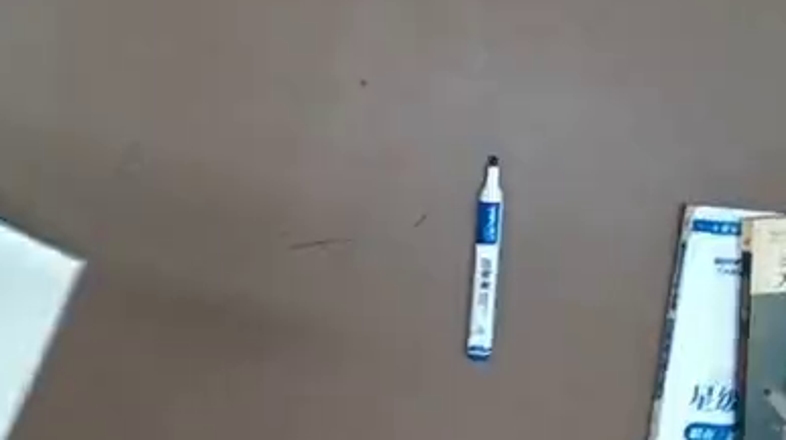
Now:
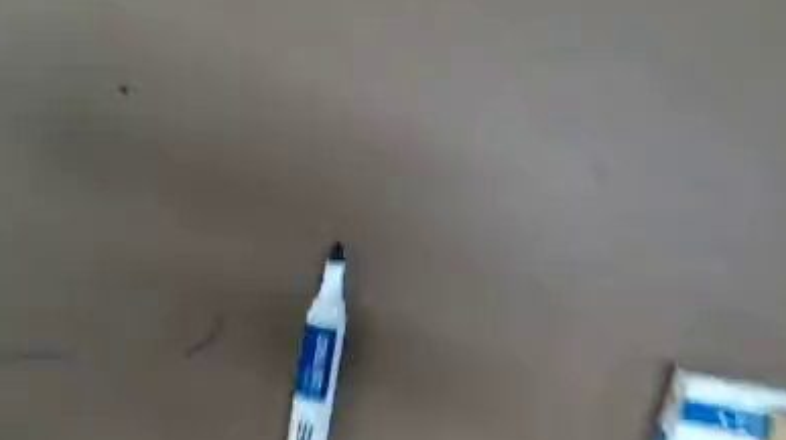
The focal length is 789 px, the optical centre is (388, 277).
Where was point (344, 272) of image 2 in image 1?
[499, 172]
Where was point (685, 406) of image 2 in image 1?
[694, 223]
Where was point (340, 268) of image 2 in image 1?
[496, 170]
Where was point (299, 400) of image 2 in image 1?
[480, 246]
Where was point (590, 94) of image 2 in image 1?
[623, 56]
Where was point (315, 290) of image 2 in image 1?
[483, 183]
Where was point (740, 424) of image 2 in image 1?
[725, 229]
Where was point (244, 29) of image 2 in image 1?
[430, 40]
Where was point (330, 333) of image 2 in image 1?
[496, 204]
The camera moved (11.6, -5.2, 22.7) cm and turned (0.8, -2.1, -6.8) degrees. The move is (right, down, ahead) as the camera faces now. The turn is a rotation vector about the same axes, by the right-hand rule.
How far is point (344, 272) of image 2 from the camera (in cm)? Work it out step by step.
Same point in image 1: (499, 172)
Lens distortion: small
Corrected for the turn = (499, 172) rotated by (-0.8, 2.1, 6.8) degrees = (539, 198)
Parallax in x = 539 - 344 = 195 px
Pixels from centre = 539 - 388 = 151 px
Depth = (focal length × move right - pixels from centre × move ahead) / parallax = (789 × 11.6 - 151 × 22.7) / 195 = (9152.4 - 3427.7) / 195 = 5724.7 / 195 = 29.4 cm
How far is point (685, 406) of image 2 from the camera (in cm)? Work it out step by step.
Same point in image 1: (694, 223)
Lens distortion: small
Corrected for the turn = (694, 223) rotated by (-0.8, 2.1, 6.8) degrees = (731, 272)
Parallax in y = 272 - 406 = -134 px
Pixels from centre = 272 - 277 = -5 px
Depth = (focal length × move down - pixels from centre × move ahead) / parallax = (789 × (-5.2) - (-5) × 22.7) / (-134) = (-4102.8 - (-113.5)) / (-134) = -3989.3 / (-134) = 29.8 cm
